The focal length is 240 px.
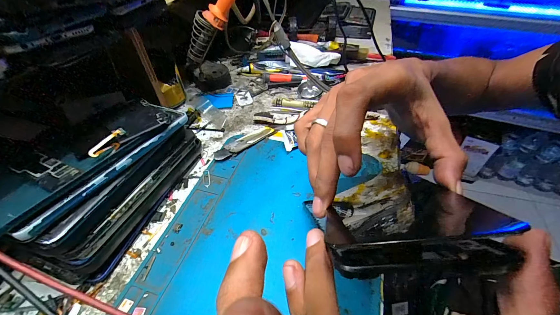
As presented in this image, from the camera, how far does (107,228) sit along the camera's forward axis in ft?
0.644

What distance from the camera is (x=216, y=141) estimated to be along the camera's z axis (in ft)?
1.097

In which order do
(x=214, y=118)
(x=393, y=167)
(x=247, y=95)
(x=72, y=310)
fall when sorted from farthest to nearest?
(x=247, y=95) > (x=214, y=118) > (x=393, y=167) > (x=72, y=310)

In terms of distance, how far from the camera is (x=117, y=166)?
0.649ft

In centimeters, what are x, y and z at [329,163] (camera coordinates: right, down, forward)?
(3.0, 0.3, 14.9)

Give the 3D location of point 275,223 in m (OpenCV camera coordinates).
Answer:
(-0.005, 0.065, 0.239)

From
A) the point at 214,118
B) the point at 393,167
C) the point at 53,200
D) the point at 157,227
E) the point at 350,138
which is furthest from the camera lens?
the point at 214,118

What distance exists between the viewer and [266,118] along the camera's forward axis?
1.142ft

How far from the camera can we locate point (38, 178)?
0.179 m

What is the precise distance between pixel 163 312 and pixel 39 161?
15.5 centimetres

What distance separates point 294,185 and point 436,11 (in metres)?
0.964

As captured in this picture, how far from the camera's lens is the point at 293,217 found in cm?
24.3

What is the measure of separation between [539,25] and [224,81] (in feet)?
3.574

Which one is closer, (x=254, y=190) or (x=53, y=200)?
(x=53, y=200)

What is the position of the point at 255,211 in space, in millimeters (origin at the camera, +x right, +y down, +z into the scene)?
(-25, 56, 249)

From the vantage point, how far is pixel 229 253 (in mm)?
219

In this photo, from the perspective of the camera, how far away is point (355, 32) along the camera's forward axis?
0.617 metres

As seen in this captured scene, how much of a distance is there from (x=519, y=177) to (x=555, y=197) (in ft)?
0.540

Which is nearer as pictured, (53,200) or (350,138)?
(350,138)

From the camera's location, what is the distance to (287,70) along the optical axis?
45.4 centimetres

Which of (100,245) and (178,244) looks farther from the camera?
(178,244)

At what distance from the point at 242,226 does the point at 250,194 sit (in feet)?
0.129

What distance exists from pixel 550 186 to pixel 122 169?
1.885 metres
